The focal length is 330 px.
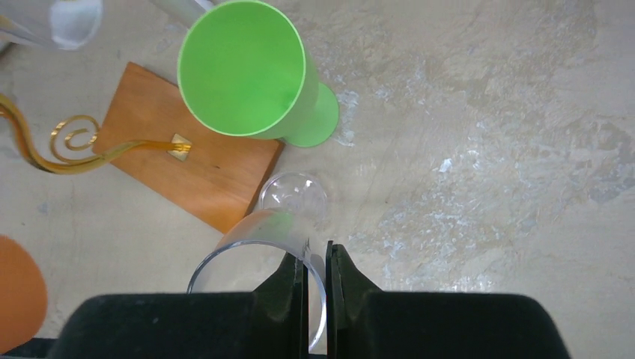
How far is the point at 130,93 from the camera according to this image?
15.02 inches

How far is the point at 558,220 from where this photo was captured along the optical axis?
31.3 centimetres

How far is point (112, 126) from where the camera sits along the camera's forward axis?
0.387 metres

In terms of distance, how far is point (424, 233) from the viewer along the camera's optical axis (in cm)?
33.9

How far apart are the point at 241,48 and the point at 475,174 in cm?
24.9

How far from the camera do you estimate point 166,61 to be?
1.279ft

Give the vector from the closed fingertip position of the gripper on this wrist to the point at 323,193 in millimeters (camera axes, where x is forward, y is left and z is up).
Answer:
(210, -2, 16)

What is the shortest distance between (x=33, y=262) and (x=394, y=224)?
0.301m

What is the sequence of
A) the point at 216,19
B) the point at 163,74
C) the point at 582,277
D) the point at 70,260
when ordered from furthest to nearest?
the point at 70,260
the point at 163,74
the point at 582,277
the point at 216,19

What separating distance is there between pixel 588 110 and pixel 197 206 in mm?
411

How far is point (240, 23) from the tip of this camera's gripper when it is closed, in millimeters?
154

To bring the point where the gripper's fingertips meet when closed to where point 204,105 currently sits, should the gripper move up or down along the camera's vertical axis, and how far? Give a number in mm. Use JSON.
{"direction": "up", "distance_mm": 79}

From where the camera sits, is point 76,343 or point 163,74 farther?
point 163,74

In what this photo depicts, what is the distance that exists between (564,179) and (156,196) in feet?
1.474

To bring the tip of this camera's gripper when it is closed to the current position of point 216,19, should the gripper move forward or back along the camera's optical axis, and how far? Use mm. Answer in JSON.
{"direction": "forward", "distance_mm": 57}

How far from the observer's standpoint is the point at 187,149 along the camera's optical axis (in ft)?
1.206

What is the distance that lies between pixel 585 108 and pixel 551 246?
135mm

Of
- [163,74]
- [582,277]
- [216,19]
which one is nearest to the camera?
[216,19]

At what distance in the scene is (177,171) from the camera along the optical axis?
0.372 m

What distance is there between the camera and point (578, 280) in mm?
312

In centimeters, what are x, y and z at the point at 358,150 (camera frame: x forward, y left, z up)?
(34.9, -3.7, 3.6)

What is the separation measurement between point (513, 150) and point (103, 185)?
1.579ft

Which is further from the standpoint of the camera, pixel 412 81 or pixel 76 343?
pixel 412 81

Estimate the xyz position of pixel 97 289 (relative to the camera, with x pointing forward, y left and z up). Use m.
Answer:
(0.422, 0.297, -0.138)

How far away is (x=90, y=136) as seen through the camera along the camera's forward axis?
416 mm

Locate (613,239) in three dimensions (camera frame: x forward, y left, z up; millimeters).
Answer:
(304, -275, -53)
